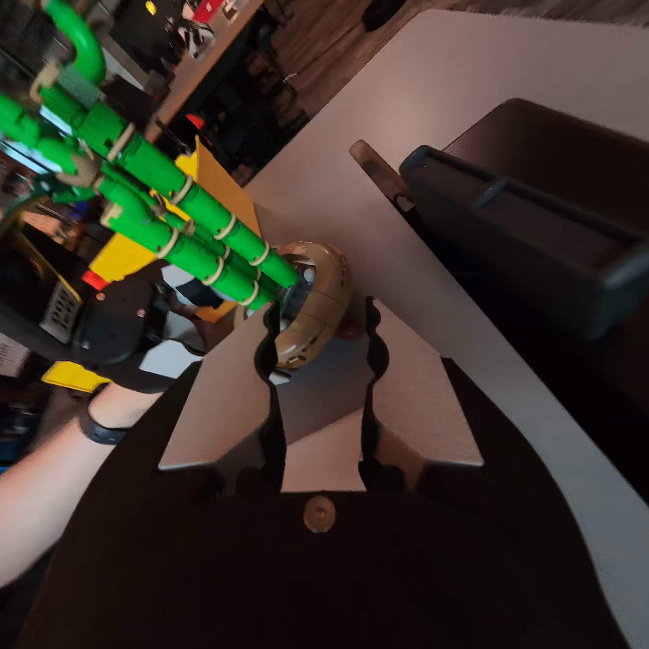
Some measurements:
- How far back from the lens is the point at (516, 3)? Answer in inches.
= 52.2
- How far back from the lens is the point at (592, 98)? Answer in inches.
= 6.9
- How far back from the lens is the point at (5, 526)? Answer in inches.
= 10.6
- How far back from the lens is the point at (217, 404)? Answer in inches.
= 3.0
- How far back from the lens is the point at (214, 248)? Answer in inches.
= 6.0
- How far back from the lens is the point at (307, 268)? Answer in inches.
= 7.4
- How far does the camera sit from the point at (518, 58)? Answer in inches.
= 8.9
